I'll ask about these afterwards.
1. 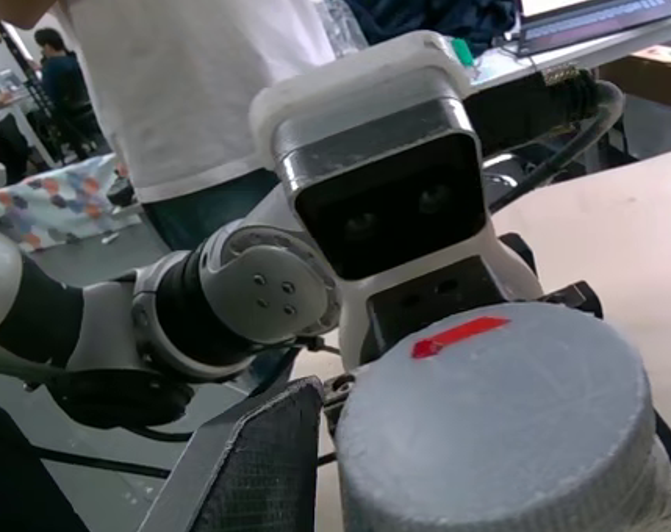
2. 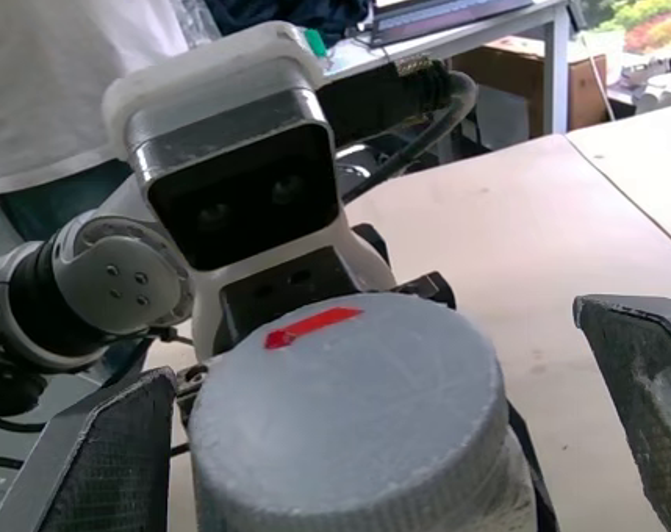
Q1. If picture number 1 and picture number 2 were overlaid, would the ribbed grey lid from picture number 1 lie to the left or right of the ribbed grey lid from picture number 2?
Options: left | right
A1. right

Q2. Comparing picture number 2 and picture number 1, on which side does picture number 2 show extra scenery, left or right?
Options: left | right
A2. right

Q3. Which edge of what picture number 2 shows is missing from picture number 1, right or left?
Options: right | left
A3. right

